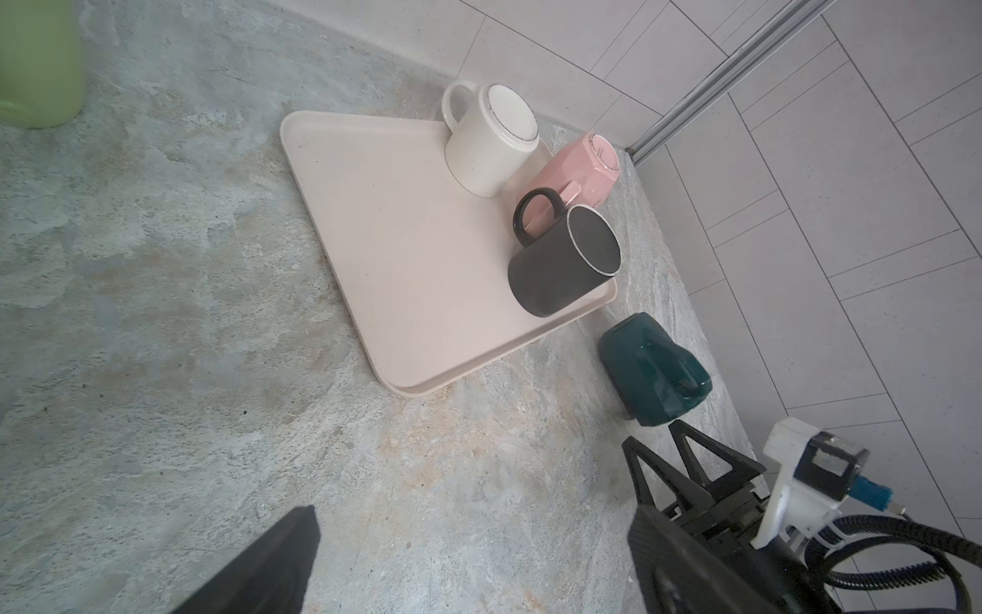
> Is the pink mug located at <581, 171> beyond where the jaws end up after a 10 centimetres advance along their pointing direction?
Yes.
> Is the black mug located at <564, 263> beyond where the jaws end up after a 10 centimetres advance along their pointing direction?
Yes.
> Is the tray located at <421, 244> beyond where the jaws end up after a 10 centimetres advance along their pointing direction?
Yes.
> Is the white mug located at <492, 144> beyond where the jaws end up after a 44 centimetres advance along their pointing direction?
No.
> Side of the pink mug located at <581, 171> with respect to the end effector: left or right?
Right.
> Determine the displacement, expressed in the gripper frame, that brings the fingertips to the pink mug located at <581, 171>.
Right 11.5 centimetres; up 5.6 centimetres; forward 34.5 centimetres.
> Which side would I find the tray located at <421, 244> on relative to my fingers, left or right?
Left.
